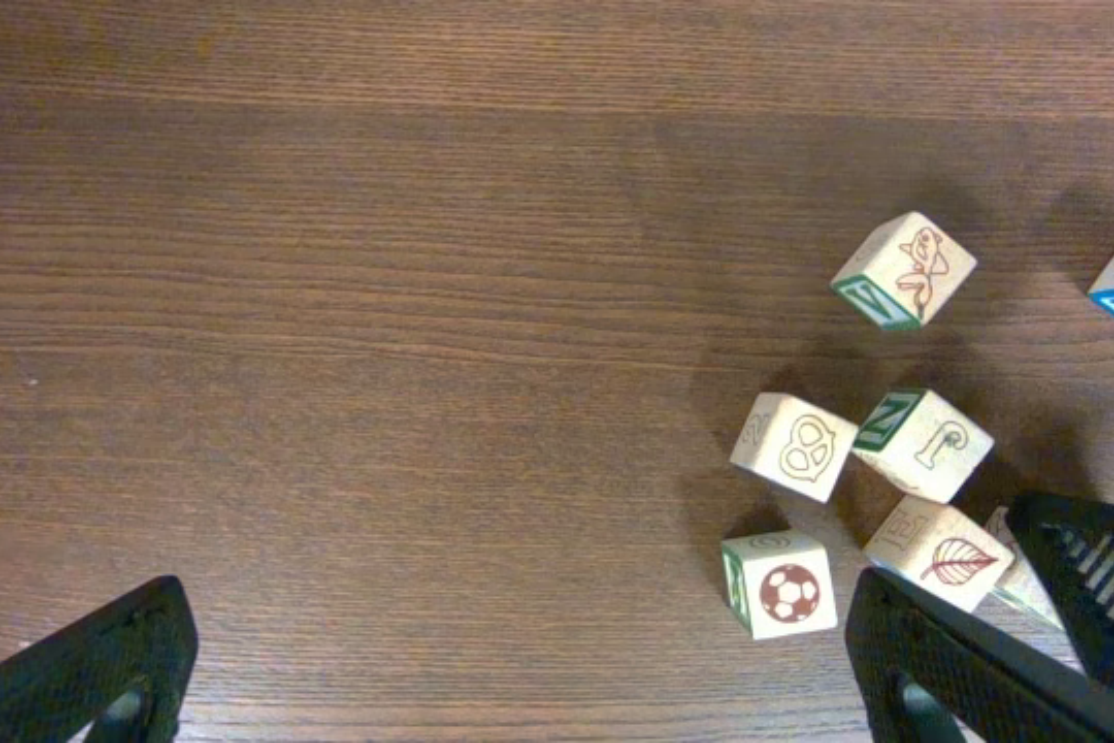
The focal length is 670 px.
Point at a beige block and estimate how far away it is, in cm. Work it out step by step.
Pixel: (793, 446)
Opposite edges: (745, 422), (843, 465)
Size in pixels = √((843 − 745)² + (465 − 422)²) = 107 px
Real size ≈ 3.8 cm
Depth = focal length × real size / size in pixels = 670 × 3.8 / 107 = 23.8 cm
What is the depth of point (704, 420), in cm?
27.2
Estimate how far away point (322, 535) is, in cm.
27.4
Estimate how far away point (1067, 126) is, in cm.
27.2
